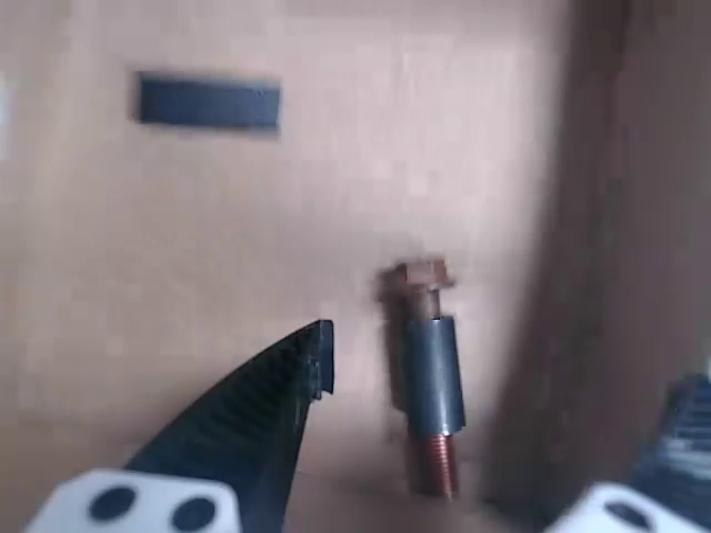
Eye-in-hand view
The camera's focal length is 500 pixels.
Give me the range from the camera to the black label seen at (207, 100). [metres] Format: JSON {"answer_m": 0.172}
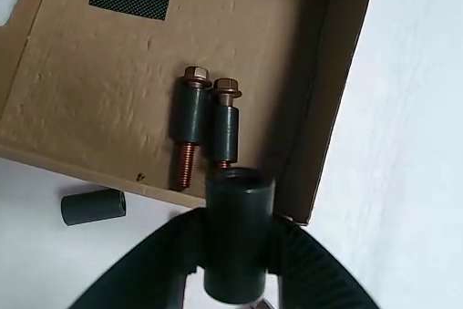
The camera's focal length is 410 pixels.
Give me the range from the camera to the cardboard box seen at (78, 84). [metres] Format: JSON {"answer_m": 0.258}
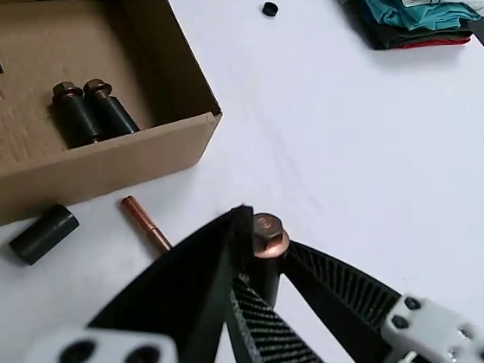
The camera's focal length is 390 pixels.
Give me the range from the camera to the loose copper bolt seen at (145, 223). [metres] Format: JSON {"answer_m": 0.255}
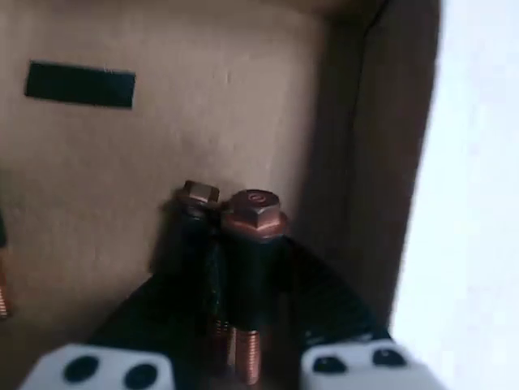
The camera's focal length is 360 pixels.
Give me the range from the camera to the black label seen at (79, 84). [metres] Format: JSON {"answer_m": 0.172}
